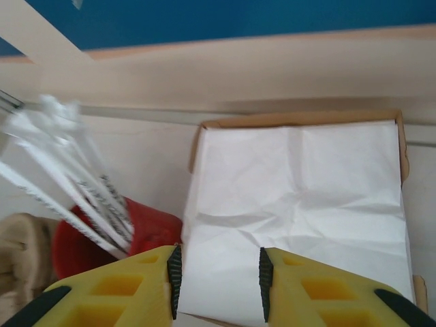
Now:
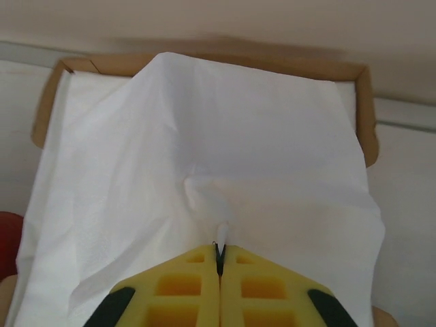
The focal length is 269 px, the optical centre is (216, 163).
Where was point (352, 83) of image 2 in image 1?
[393, 121]
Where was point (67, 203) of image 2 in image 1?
[208, 204]
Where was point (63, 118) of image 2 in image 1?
[202, 155]
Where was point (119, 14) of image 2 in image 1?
[231, 90]
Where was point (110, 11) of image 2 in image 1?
[225, 89]
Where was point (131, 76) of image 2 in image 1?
[240, 128]
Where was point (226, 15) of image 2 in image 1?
[299, 85]
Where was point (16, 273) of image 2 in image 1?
[182, 243]
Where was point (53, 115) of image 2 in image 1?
[197, 154]
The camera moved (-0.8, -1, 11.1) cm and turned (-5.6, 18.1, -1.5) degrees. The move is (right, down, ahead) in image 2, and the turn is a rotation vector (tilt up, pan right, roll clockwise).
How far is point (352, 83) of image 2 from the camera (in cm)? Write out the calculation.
In image 1: (393, 121)
Lens distortion: small
Corrected for the turn = (393, 121) rotated by (5.6, -18.1, 1.5) degrees = (292, 104)
Shift in x = 292 - 352 = -60 px
Pixels from centre = 292 - 216 = 76 px
Depth = (focal length · move right - pixels from centre · move ahead) / shift = (269 · (-0.8) - 76 · 11.1) / (-60) = (-215.2 - 843.6) / (-60) = -1058.8 / (-60) = 17.6 cm
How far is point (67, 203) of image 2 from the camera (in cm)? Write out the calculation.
In image 1: (208, 204)
Lens distortion: small
Corrected for the turn = (208, 204) rotated by (5.6, -18.1, 1.5) degrees = (119, 178)
Shift in x = 119 - 67 = 52 px
Pixels from centre = 119 - 216 = -97 px
Depth = (focal length · move right - pixels from centre · move ahead) / shift = (269 · (-0.8) - (-97) · 11.1) / 52 = (-215.2 - (-1076.7)) / 52 = 861.5 / 52 = 16.6 cm
